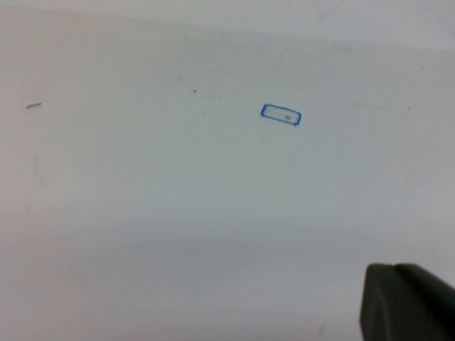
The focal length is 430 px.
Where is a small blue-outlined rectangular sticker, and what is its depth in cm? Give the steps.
Pixel: (281, 114)
Edge pixels: (262, 108), (300, 119)
Span in the image = √((300 − 262)² + (119 − 108)²) = 40 px
Actual span ≈ 3.8 cm
Distance from the camera = focal length × actual span ÷ span in the image = 430 × 3.8 ÷ 40 = 40.9 cm
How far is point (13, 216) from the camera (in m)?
0.287
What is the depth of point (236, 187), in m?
0.335
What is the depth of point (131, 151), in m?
0.347
